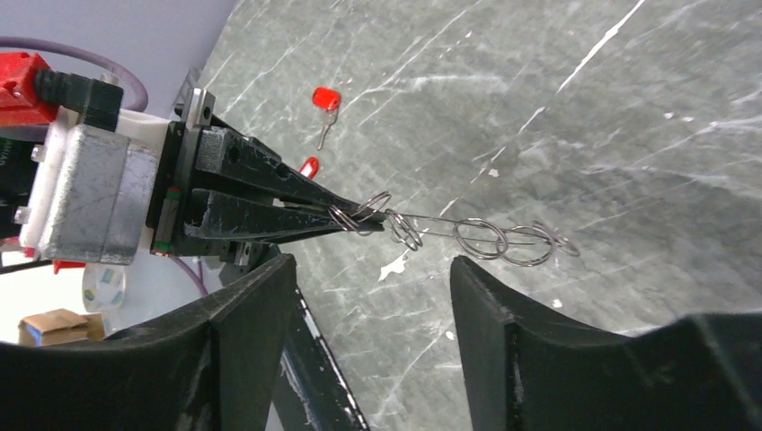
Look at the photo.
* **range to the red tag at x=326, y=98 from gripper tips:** 34 cm
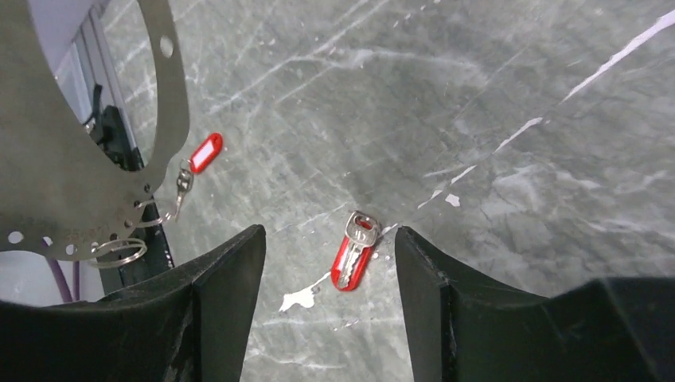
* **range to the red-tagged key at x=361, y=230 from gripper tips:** 8 cm
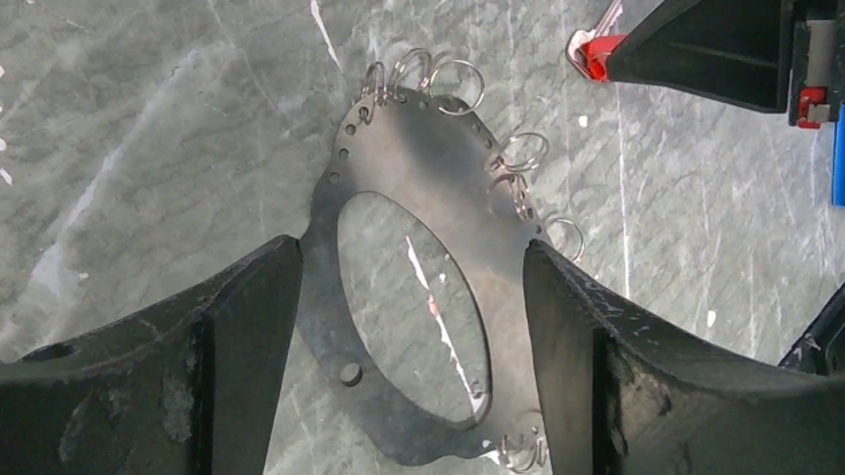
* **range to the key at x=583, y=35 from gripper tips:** 19 cm
